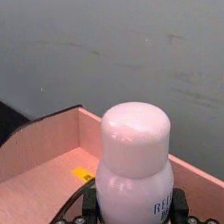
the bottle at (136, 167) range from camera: 0.126 meters
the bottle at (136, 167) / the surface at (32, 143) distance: 0.212 meters
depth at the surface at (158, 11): 0.314 meters
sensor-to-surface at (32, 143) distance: 0.314 meters
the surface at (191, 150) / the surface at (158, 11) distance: 0.168 meters
